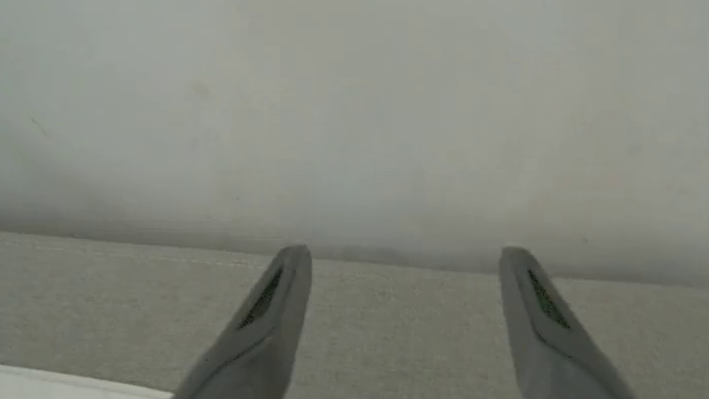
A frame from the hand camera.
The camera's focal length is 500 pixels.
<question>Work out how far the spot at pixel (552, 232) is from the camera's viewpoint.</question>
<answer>The camera is 34.6 cm from the spot at pixel (552, 232).</answer>
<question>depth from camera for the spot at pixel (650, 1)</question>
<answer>Close to 20.1 cm.</answer>
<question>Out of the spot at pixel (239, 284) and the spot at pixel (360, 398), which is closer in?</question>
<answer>That's the spot at pixel (360, 398).</answer>
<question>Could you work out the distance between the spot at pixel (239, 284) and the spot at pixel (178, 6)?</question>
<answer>Looks like 15.1 cm.</answer>
